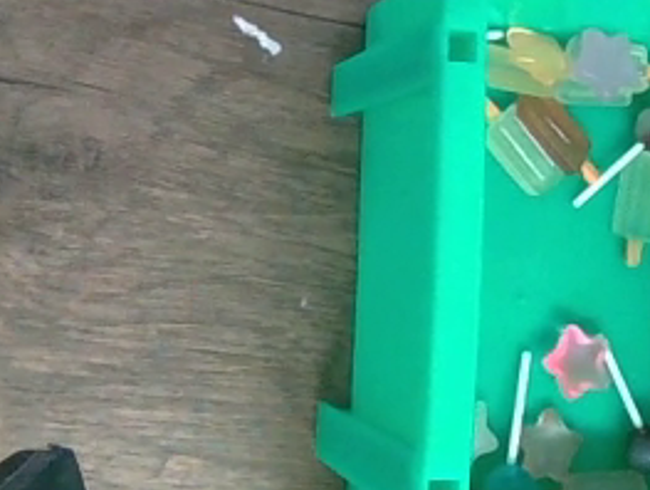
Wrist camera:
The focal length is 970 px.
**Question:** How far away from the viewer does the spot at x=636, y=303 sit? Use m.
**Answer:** around 0.292 m

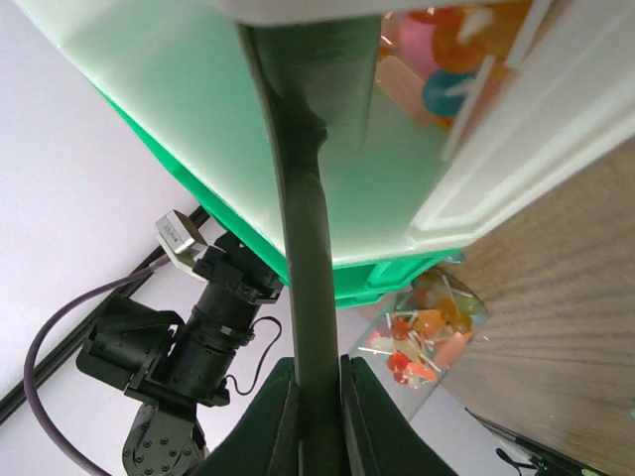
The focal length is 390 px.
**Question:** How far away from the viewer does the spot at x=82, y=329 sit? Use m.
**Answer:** around 0.848 m

